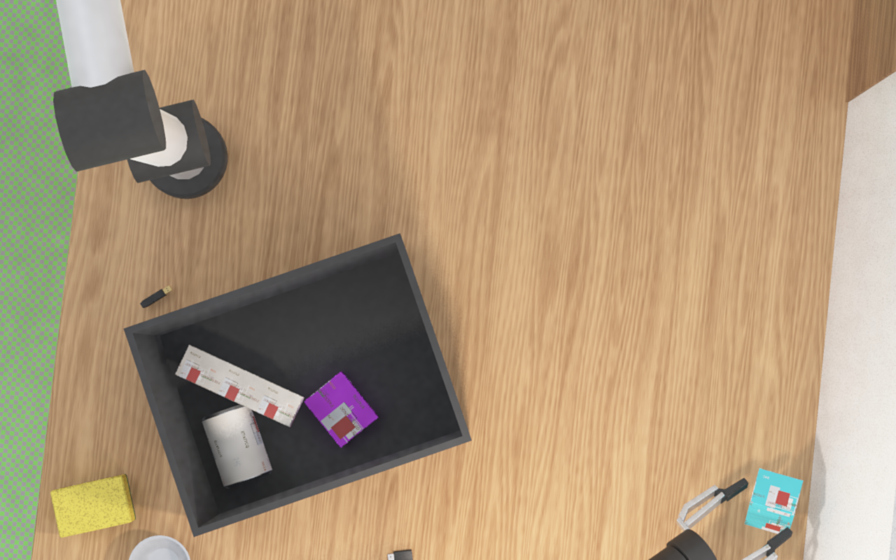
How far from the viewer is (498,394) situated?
253.7cm

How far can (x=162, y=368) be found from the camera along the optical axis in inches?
97.10

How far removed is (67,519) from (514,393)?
0.684 m

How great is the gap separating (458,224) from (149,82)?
0.714 metres

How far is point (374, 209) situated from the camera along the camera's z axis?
2.550 meters

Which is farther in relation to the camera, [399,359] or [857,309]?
[399,359]

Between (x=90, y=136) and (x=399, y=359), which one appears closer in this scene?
(x=90, y=136)

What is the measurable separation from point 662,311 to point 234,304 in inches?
25.04

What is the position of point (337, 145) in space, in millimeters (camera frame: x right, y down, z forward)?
(-167, -202, 2555)

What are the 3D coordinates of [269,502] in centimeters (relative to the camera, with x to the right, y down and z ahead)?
(-24.4, 30.5, 232.2)

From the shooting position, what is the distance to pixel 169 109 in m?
2.334

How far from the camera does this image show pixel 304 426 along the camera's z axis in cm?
253.1

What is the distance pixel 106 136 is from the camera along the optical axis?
1894 mm

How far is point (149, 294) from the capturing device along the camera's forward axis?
2.544 meters

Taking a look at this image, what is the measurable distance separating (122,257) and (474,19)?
63.8 centimetres

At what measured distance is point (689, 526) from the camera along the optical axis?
2.413 m
